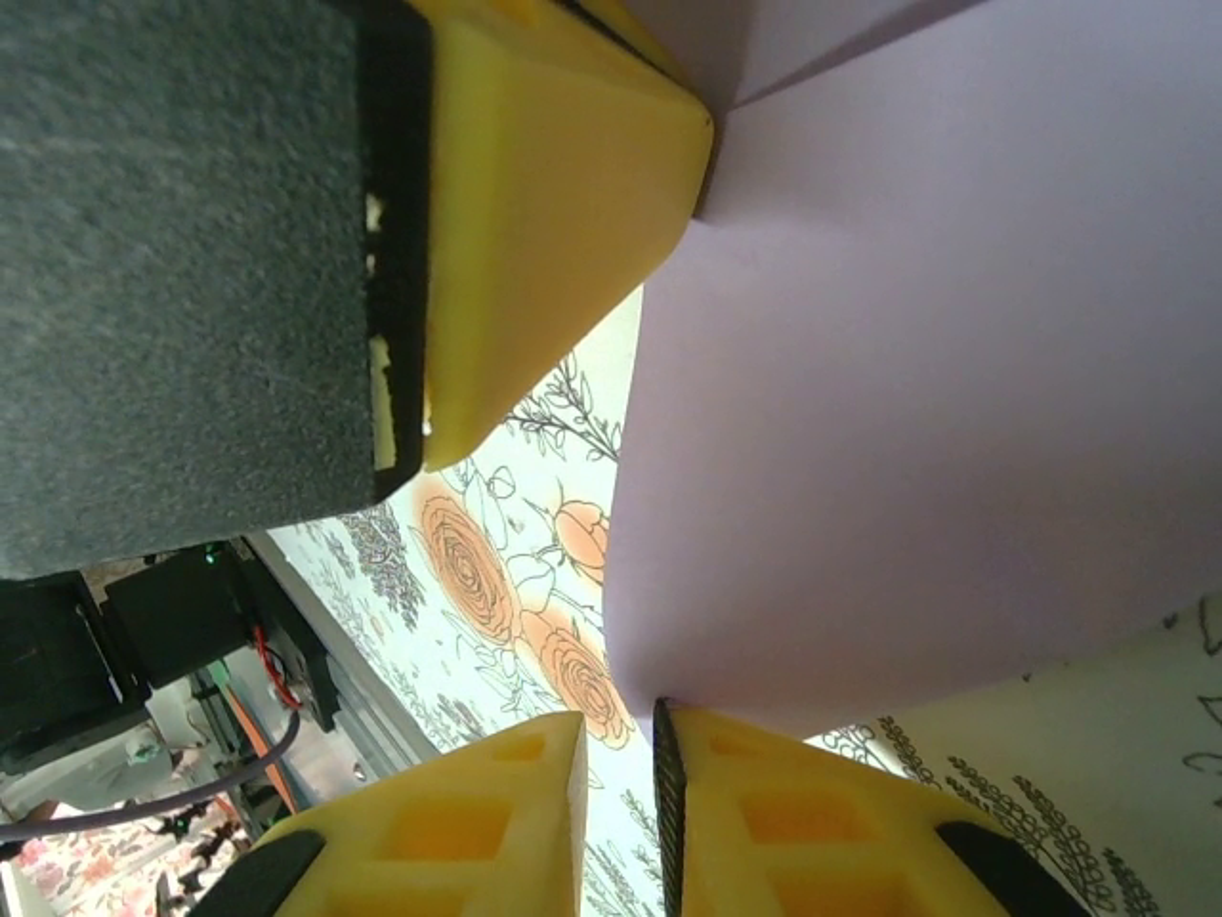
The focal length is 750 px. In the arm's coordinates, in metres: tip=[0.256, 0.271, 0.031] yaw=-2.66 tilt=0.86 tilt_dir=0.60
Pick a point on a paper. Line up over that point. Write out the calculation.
Paper: at (923, 467)
Spot straight below the gripper: (728, 665)
Offset right in the image ≈ 0.020 m
Offset up in the image ≈ 0.041 m
Image right, in the arm's axes = (cos(yaw), sin(yaw)) = (cos(-2.66), sin(-2.66)) = (-0.886, -0.463)
Image up, in the arm's axes = (-sin(yaw), cos(yaw)) = (0.463, -0.886)
Move = offset right · image right + offset up · image up = 0.020 · (-0.886, -0.463) + 0.041 · (0.463, -0.886) = (0.001, -0.046) m
Goal = tip + move = (0.256, 0.271) + (0.001, -0.046) = (0.257, 0.225) m
Length of the move = √(0.001² + (-0.046)²) = 0.046 m
Lined up to begin with (within 0.02 m)? 0.046 ≥ 0.02, so no
